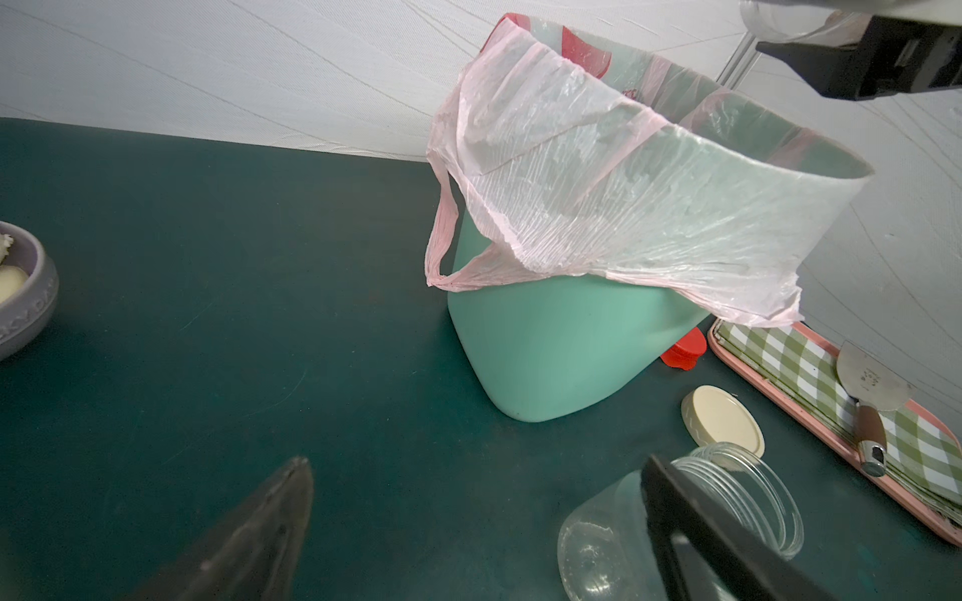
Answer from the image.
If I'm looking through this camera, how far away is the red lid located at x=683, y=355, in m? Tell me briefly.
Maybe 0.418 m.
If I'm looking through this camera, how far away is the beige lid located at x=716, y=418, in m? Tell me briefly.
Maybe 0.366 m.
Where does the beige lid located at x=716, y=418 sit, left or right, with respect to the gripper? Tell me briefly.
right
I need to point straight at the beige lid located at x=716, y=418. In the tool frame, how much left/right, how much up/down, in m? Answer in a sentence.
Go 0.263 m right and 0.194 m down.
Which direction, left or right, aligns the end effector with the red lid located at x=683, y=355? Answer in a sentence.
Pretty sure it's right.
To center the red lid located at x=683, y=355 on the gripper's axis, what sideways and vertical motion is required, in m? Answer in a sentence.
The gripper should go 0.258 m right and 0.169 m down.
